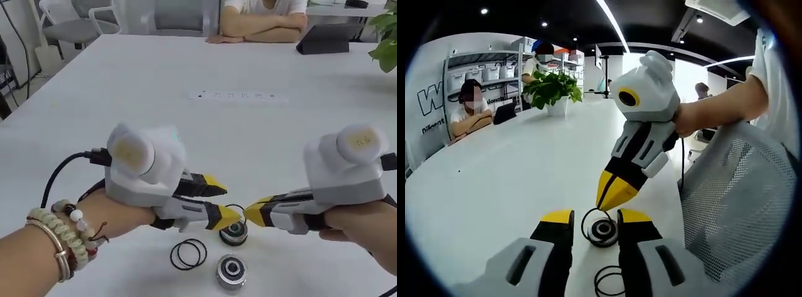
delta depth point <693, 62> vs the wheel seen at <602, 229>? Roughly is fine. Use a full sentence.
Answer: Point <693, 62> is farther from the camera than the wheel seen at <602, 229> by 347 centimetres.
delta depth point <513, 149> vs point <700, 173>? Roughly is fine. Use a full sentence.
Answer: Point <513, 149> is farther from the camera than point <700, 173> by 17 centimetres.
delta depth point <624, 49> vs point <609, 201>? Roughly is fine. Use a full sentence.
Answer: Point <624, 49> is farther from the camera than point <609, 201> by 409 centimetres.
Give an estimate of the distance between point <700, 173> and the wheel seen at <602, 229>. Roughly is fine. Use a full sentence.
Answer: The actual distance between point <700, 173> and the wheel seen at <602, 229> is close to 21 centimetres.
